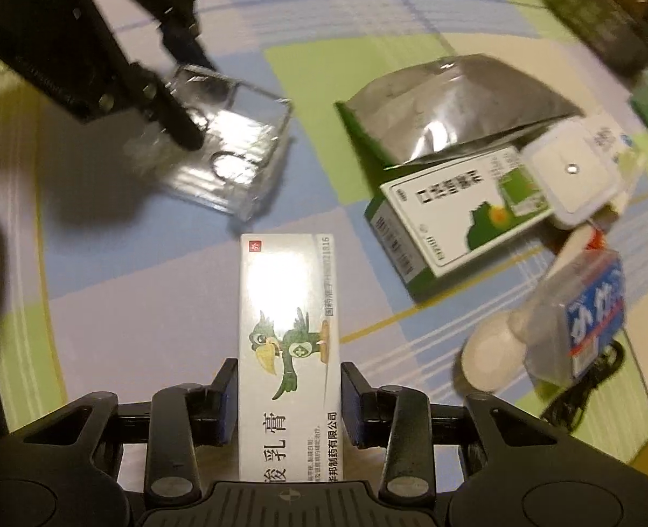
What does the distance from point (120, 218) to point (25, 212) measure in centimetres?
6.3

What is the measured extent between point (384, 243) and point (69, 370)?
16.7 cm

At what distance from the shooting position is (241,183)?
7.75 inches

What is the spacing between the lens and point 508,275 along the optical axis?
22.6 cm

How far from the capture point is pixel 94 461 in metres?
0.057

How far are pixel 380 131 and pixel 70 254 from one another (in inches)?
6.93

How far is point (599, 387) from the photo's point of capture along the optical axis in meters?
0.211

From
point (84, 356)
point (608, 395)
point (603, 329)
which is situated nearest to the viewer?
point (84, 356)

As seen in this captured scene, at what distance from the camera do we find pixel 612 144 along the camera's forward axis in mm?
272

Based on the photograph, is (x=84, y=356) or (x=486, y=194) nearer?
(x=84, y=356)

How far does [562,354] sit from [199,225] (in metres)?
0.198

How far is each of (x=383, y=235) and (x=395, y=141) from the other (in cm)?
5.1

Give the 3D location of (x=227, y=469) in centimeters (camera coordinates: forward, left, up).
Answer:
(14.7, 3.8, -8.5)

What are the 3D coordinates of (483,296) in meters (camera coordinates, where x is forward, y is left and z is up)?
(0.216, -0.090, -0.018)

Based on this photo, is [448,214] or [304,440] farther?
[448,214]

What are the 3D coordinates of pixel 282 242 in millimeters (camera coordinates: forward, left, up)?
(135, 14, 7)

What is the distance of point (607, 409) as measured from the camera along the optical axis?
0.207 metres

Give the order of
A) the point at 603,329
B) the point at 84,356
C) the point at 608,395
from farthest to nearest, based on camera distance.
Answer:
the point at 608,395
the point at 603,329
the point at 84,356

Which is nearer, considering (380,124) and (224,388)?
(224,388)

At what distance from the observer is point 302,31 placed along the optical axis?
275mm

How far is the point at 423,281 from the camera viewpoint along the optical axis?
0.187 m

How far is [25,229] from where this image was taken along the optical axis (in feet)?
0.584

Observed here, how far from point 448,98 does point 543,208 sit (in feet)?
0.278
